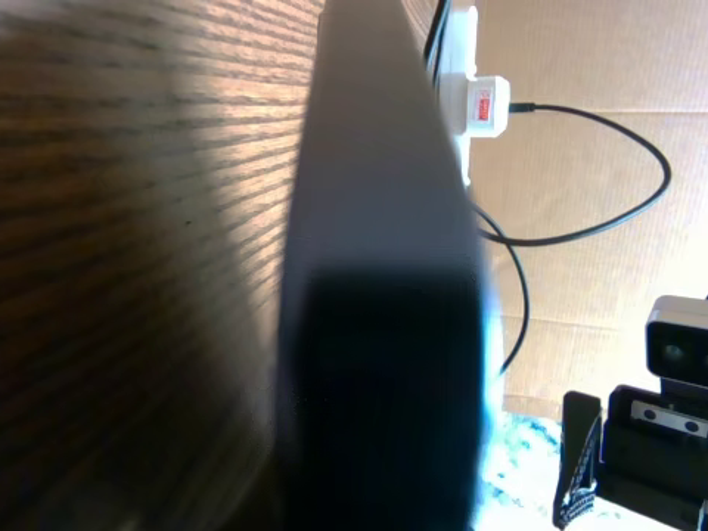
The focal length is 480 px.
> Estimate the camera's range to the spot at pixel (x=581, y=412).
28.3 cm.
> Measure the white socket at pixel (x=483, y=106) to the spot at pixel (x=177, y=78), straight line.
36.8 cm.
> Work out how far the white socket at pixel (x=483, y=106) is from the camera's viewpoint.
40.8 cm.
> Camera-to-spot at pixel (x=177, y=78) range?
8.3 cm.
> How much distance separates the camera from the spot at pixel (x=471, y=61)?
42.2 cm.
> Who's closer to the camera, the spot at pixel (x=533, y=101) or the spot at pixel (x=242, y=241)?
The spot at pixel (x=242, y=241).
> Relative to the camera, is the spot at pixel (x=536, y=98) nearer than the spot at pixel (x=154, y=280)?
No.
